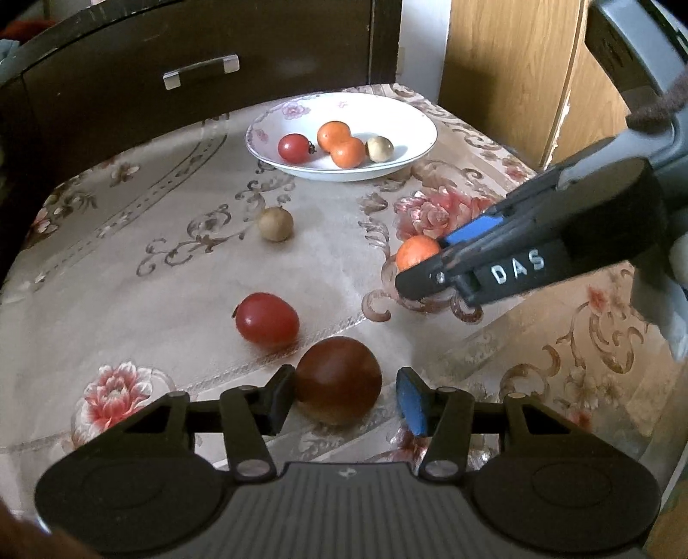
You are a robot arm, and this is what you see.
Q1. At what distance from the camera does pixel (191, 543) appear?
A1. 3.6 centimeters.

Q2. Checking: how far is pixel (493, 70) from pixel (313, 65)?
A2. 60.8 centimeters.

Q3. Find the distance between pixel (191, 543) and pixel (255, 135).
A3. 31.6 centimeters.

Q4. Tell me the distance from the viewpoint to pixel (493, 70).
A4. 63.0 centimeters.

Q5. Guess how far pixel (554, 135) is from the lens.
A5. 57.1 centimeters.

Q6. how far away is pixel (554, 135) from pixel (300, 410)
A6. 80.0 centimeters.

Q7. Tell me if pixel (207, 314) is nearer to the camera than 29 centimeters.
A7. Yep.

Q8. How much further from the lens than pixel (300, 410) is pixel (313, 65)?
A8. 18.0 centimeters.

